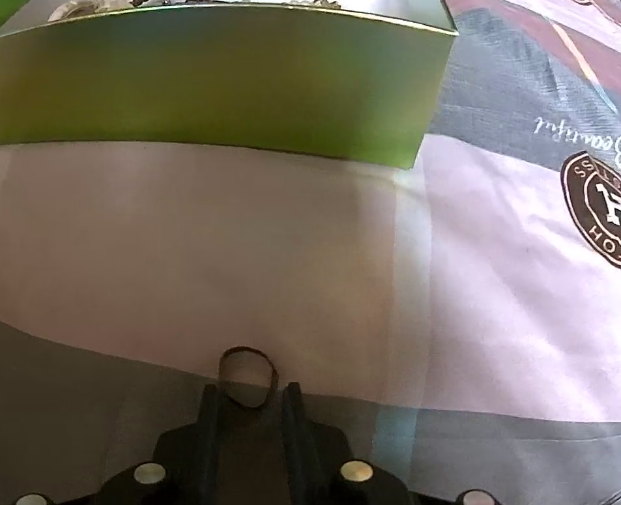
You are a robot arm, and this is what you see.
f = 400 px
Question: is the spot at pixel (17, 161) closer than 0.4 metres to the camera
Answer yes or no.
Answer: Yes.

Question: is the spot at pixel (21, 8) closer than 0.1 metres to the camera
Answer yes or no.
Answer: No.

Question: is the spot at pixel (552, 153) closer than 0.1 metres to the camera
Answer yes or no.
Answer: No.

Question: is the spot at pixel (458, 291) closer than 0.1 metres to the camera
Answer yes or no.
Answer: No.

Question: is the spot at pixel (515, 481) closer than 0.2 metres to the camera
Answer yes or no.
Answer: Yes.

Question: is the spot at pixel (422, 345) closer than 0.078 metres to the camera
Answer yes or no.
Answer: No.

